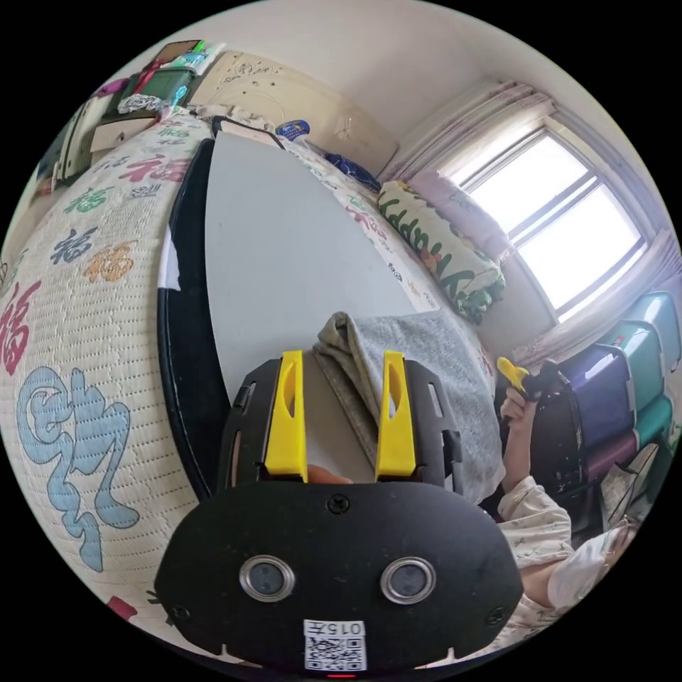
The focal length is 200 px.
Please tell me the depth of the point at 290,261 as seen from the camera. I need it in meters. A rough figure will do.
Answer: Around 0.36 meters.
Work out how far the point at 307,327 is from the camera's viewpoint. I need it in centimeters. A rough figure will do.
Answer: Around 31 centimeters.
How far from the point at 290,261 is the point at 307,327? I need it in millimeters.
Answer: Around 155 millimeters.
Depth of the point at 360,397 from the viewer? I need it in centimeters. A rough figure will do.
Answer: Around 28 centimeters.
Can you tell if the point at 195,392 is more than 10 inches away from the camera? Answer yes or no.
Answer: No.
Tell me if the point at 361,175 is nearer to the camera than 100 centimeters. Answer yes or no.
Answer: No.
